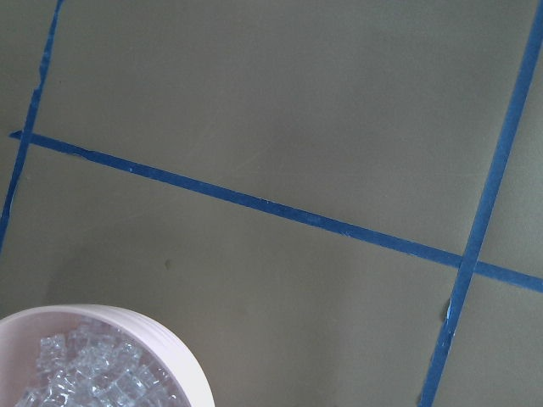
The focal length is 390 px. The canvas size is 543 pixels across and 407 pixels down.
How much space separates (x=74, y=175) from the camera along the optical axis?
359mm

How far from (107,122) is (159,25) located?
0.097 metres

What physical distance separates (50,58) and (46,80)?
0.071 feet

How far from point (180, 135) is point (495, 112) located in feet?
0.825

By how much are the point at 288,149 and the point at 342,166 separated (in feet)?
0.152

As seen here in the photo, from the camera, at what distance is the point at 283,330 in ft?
1.056

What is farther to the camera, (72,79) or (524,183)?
(72,79)

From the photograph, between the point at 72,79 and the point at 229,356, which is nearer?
the point at 229,356

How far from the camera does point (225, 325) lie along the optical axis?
33.1 cm

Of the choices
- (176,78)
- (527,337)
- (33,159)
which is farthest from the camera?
(33,159)

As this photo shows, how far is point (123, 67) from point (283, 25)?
14.7 centimetres

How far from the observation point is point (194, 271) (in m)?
0.337

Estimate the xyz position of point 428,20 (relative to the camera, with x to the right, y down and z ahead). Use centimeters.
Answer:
(12.1, -14.1, 30.4)

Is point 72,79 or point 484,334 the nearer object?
point 484,334

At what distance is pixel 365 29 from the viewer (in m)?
0.313

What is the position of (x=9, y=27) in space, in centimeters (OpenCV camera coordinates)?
(-25.3, -16.8, 37.4)

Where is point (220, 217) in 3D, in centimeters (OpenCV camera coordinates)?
(-4.4, 1.3, 33.3)

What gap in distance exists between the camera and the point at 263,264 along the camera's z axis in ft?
1.069

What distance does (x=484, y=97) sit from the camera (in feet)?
0.970

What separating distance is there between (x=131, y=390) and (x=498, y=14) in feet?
1.296

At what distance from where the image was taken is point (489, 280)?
29.4 centimetres

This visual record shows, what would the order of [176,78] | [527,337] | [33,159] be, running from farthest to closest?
[33,159], [176,78], [527,337]

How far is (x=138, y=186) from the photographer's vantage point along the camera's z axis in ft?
1.139
